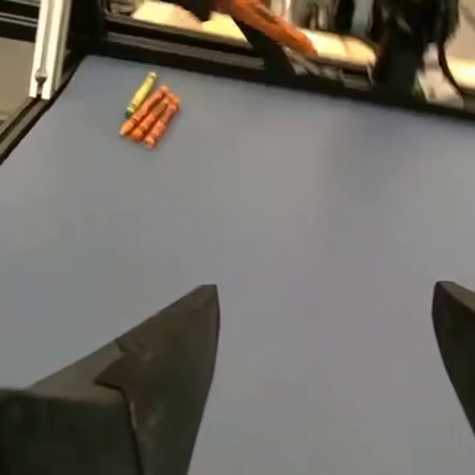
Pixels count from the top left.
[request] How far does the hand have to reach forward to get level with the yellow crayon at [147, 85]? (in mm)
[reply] 366 millimeters.
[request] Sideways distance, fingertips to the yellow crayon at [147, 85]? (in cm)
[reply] From here, 15 centimeters left.
